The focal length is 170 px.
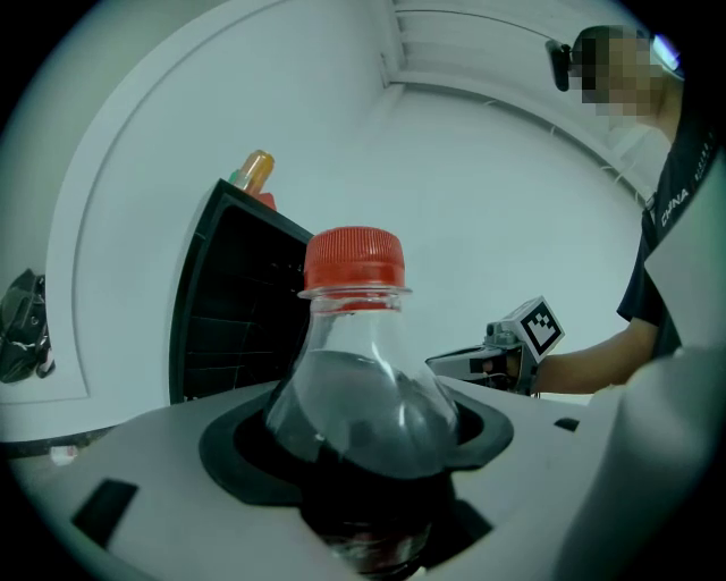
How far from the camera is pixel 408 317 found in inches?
30.40

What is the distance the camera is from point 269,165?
0.339 metres

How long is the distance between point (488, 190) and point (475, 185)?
0.224 feet

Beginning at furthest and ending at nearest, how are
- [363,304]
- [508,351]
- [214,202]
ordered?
[214,202], [508,351], [363,304]

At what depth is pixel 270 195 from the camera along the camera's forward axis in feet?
1.458

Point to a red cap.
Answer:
[354, 257]

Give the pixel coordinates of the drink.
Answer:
[361,392]

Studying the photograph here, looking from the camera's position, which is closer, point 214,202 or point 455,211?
point 214,202

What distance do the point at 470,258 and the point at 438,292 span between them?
0.714 ft

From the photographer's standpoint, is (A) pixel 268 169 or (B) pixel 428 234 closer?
(A) pixel 268 169

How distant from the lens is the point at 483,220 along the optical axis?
2.264ft

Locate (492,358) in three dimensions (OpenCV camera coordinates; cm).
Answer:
(15.9, 8.3, 17.5)

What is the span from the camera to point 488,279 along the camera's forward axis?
0.667 metres

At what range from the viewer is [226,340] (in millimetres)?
614

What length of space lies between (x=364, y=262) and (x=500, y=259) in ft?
2.802

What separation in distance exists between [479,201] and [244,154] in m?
1.074

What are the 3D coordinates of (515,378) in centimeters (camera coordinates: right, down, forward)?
(19.0, 11.0, 15.9)

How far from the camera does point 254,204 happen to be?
314 millimetres

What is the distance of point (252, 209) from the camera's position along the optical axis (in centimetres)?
31.3
